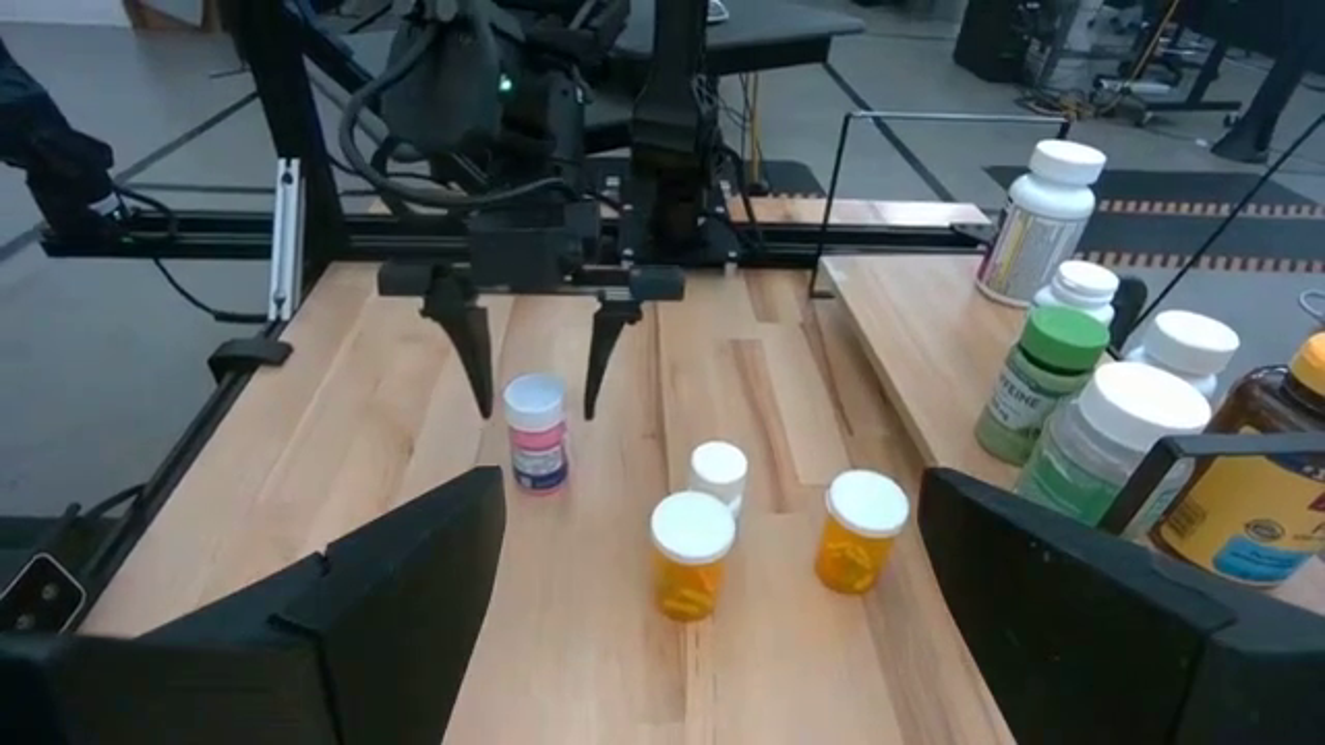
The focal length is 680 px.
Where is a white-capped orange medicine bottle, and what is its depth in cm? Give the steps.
Location: (866, 503)
Edge pixels: (853, 592), (872, 473)
Size in the image = √((872 − 853)² + (592 − 473)²) = 121 px
Real size ≈ 7.3 cm
Depth = focal length × real size / size in the image = 680 × 7.3 / 121 = 41.0 cm
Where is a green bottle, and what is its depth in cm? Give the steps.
Location: (1065, 338)
Edge pixels: (997, 455), (1078, 311)
Size in the image = √((1078 − 997)² + (455 − 311)²) = 165 px
Real size ≈ 10.3 cm
Depth = focal length × real size / size in the image = 680 × 10.3 / 165 = 42.4 cm
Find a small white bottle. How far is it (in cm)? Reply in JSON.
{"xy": [1083, 286], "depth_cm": 46.8}
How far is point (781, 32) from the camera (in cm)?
100.7
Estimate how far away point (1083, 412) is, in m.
0.329
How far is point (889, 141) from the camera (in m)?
3.472
